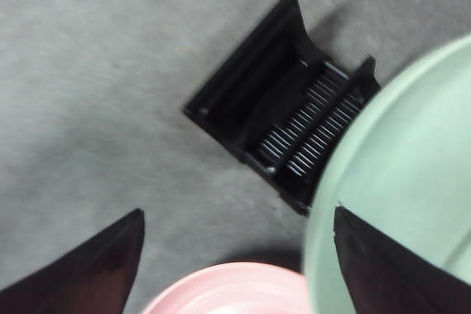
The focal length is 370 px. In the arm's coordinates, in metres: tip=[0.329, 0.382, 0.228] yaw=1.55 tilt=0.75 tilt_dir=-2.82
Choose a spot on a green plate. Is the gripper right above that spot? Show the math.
Green plate: at (413, 182)
Where the gripper would land: (306, 244)
Error right in the image ≈ 0.068 m
Error up in the image ≈ 0.028 m
Image right, in the arm's axes = (cos(yaw), sin(yaw)) = (cos(1.55), sin(1.55)) = (0.021, 1.000)
Image up, in the arm's axes = (-sin(yaw), cos(yaw)) = (-1.000, 0.021)
Move = error right × image right + error up × image up = 0.068 × (0.021, 1.000) + 0.028 × (-1.000, 0.021) = (-0.027, 0.069) m
Goal = tip + move = (0.329, 0.382) + (-0.027, 0.069) = (0.302, 0.451) m
Distance to move = √((-0.027)² + 0.069²) = 0.074 m
Lined up (within 0.02 m)? 0.074 ≥ 0.02, so no
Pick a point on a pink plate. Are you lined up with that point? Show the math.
Pink plate: at (231, 297)
Where the gripper would land: (306, 244)
Error right in the image ≈ -0.055 m
Error up in the image ≈ -0.039 m
Image right, in the arm's axes = (cos(yaw), sin(yaw)) = (cos(1.55), sin(1.55)) = (0.021, 1.000)
Image up, in the arm's axes = (-sin(yaw), cos(yaw)) = (-1.000, 0.021)
Move = error right × image right + error up × image up = -0.055 × (0.021, 1.000) + (-0.039) × (-1.000, 0.021) = (0.038, -0.056) m
Goal = tip + move = (0.329, 0.382) + (0.038, -0.056) = (0.367, 0.326) m
Distance to move = √(0.038² + (-0.056)²) = 0.068 m
Lined up (within 0.02 m)? 0.068 ≥ 0.02, so no
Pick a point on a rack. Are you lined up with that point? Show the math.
Rack: at (272, 107)
Where the gripper would land: (306, 244)
Error right in the image ≈ -0.017 m
Error up in the image ≈ 0.102 m
Image right, in the arm's axes = (cos(yaw), sin(yaw)) = (cos(1.55), sin(1.55)) = (0.021, 1.000)
Image up, in the arm's axes = (-sin(yaw), cos(yaw)) = (-1.000, 0.021)
Move = error right × image right + error up × image up = -0.017 × (0.021, 1.000) + 0.102 × (-1.000, 0.021) = (-0.102, -0.015) m
Goal = tip + move = (0.329, 0.382) + (-0.102, -0.015) = (0.227, 0.367) m
Distance to move = √((-0.102)² + (-0.015)²) = 0.103 m
Lined up (within 0.02 m)? 0.103 ≥ 0.02, so no
